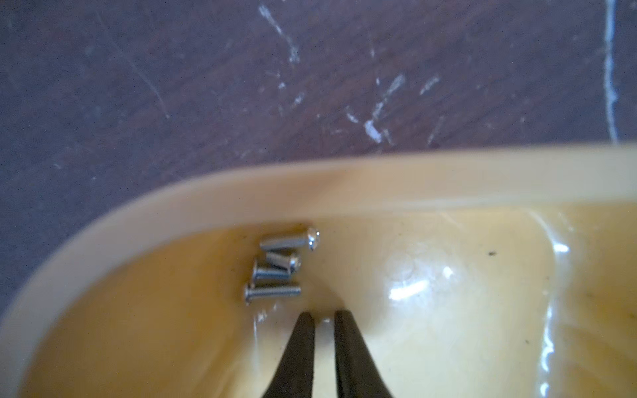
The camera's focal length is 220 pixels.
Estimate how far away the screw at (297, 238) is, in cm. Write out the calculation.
Physical size ≈ 2.3 cm
Edges: (262, 239), (319, 238)
Apparent size = √((319 − 262)² + (239 − 238)²) = 57 px
Distance = focal length × physical size ÷ apparent size = 220 × 2.3 ÷ 57 = 8.9 cm
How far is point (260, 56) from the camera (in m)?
0.083
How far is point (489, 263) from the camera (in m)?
0.090
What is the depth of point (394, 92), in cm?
8.4
